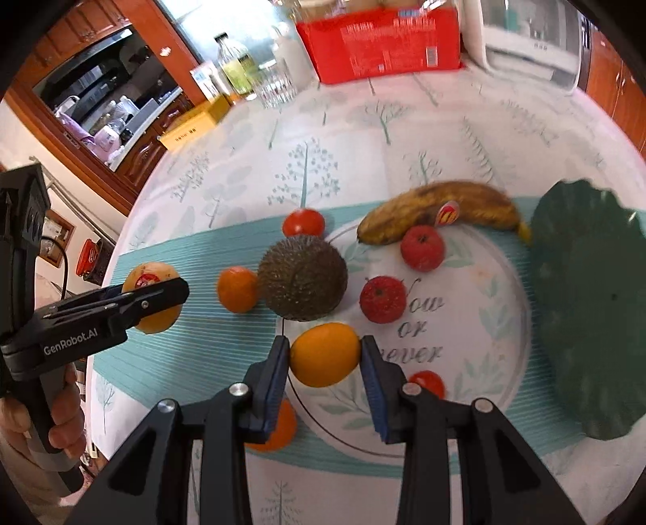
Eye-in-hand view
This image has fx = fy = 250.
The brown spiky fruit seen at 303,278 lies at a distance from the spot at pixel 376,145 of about 20.3 centimeters.
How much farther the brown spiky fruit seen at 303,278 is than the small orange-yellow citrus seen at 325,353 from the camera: 4.0 centimeters.
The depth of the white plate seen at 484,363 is 14.0 centimeters.
